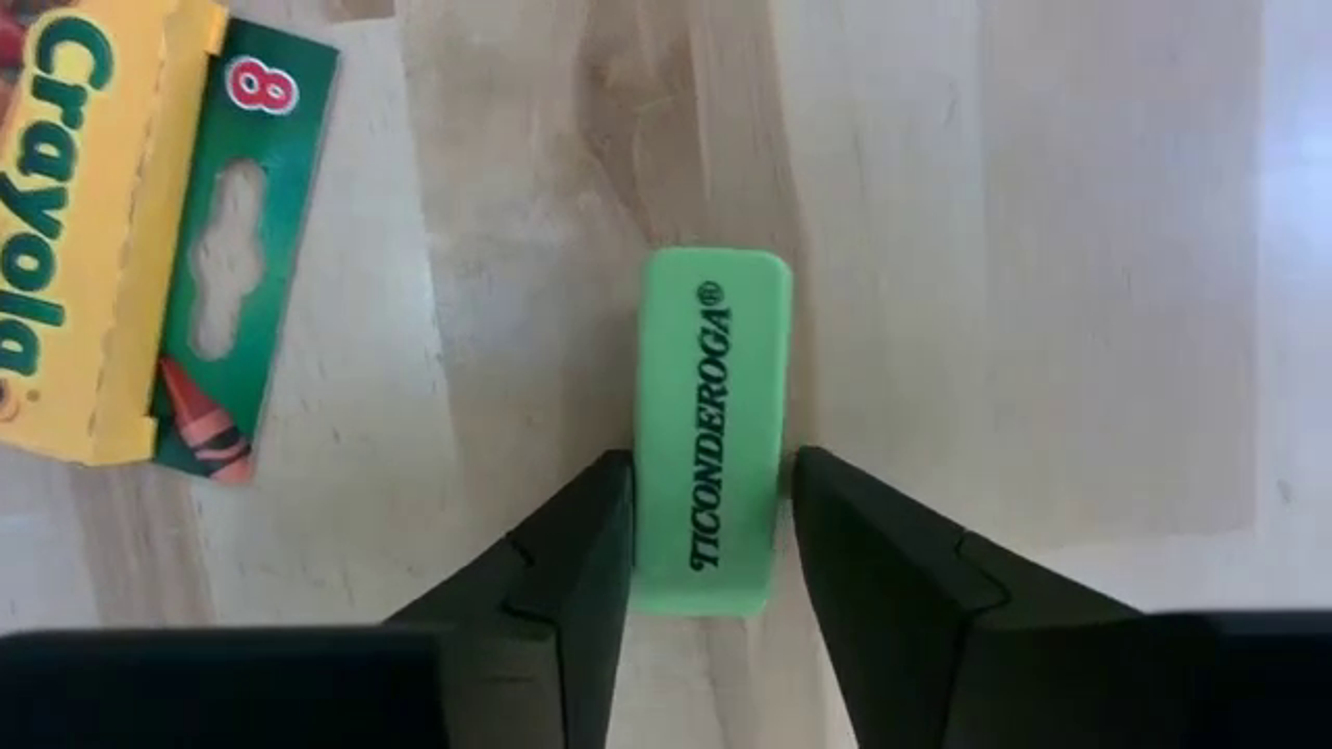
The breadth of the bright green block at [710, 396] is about 2.2 cm.
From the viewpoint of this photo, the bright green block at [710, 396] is 10.0 cm away.
